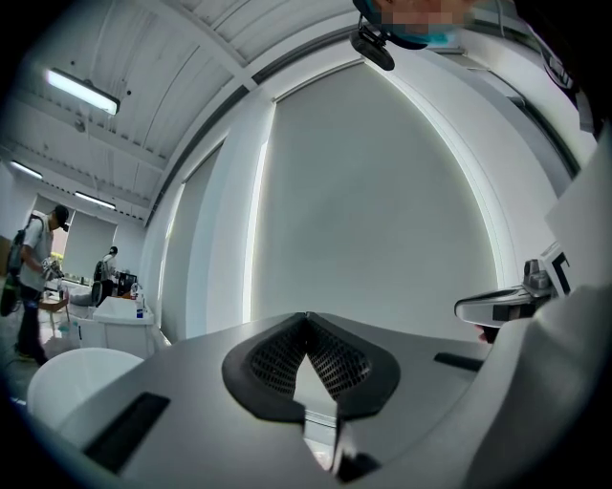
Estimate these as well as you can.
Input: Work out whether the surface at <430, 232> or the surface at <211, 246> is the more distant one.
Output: My answer is the surface at <211, 246>.
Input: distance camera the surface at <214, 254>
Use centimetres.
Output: About 46.2 centimetres from the camera.
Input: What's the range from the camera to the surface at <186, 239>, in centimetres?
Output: It's about 109.6 centimetres away.
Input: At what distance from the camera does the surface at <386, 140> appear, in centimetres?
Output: I'd say 40.9 centimetres.
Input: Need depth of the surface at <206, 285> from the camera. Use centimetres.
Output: That's 41.6 centimetres.
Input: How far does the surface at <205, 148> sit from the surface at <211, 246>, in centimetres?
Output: Roughly 172.1 centimetres in a straight line.
